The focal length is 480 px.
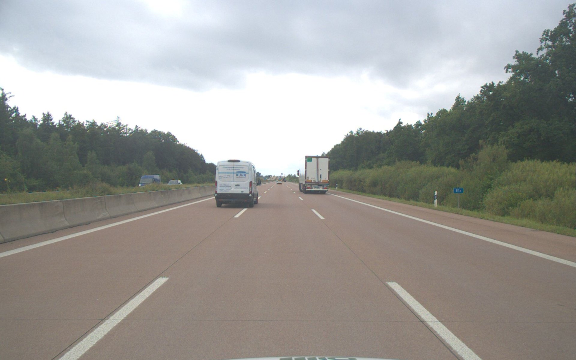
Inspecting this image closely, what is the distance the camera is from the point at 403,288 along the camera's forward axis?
6943 millimetres

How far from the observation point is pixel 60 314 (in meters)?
5.42

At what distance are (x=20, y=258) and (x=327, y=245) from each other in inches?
250

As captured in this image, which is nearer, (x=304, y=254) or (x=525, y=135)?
(x=304, y=254)

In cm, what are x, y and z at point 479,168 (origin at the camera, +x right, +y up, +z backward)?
(1399, 63, -3633)

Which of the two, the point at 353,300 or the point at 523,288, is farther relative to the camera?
the point at 523,288

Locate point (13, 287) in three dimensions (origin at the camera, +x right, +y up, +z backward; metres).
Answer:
(-3.89, -1.47, -6.76)

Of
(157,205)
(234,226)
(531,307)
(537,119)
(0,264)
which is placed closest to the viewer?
(531,307)

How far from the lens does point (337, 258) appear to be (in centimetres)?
946

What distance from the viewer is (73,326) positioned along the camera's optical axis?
5008 mm

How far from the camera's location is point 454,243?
11.8 m

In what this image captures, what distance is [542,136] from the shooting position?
51.2 m

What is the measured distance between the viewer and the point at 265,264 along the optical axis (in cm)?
876

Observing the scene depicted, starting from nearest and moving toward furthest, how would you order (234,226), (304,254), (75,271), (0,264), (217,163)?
(75,271), (0,264), (304,254), (234,226), (217,163)

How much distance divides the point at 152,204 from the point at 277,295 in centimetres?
1901

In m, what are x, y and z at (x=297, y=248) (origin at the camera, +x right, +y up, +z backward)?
(0.10, -1.51, -10.78)

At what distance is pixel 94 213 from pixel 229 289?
38.7ft

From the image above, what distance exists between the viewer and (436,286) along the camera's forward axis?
23.2ft

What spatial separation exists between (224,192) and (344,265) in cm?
1521

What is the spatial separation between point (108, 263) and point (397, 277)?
201 inches

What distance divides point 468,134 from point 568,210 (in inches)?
2179

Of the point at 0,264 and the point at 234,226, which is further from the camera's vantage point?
the point at 234,226

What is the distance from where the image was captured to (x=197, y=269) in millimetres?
8181
